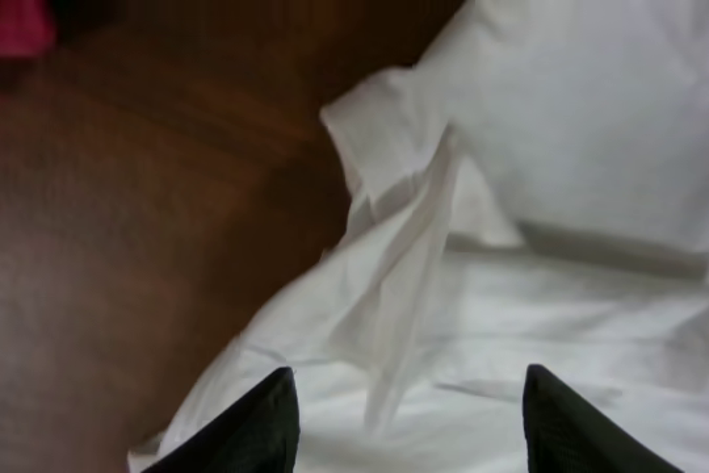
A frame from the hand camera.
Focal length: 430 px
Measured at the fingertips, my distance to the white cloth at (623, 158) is 149 mm.
